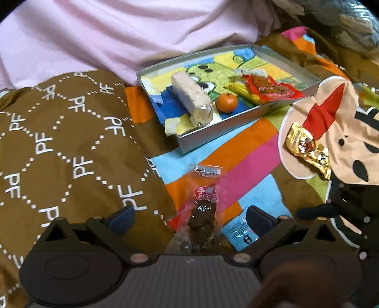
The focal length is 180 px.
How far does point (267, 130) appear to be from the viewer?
0.255m

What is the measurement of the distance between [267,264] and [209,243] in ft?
0.403

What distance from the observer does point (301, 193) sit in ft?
0.712

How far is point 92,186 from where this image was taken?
168 millimetres

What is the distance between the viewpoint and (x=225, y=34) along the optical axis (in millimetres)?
380

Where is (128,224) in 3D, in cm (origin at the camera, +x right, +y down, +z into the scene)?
(-4.6, 4.4, 11.9)

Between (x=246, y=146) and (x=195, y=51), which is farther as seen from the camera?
(x=195, y=51)

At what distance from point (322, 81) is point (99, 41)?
1.676 ft

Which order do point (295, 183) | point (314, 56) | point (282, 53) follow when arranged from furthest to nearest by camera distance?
1. point (282, 53)
2. point (314, 56)
3. point (295, 183)

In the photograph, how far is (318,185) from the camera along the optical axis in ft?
0.730

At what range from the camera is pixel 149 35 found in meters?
0.310

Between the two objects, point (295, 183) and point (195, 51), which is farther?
point (195, 51)

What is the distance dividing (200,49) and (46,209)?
45.8 centimetres

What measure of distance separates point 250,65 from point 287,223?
426mm

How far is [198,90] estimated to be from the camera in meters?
0.246

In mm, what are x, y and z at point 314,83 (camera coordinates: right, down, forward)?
(256, -168, 268)

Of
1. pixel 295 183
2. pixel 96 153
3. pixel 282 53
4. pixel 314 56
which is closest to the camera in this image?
pixel 96 153

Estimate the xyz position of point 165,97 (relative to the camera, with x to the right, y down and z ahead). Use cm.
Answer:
(-5.2, -13.3, 32.6)

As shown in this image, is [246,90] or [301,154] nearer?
[301,154]

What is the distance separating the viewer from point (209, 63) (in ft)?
1.280

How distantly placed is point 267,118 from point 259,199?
0.460 feet

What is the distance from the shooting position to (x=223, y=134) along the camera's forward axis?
0.857 ft

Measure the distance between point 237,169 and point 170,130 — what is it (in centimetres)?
10.1
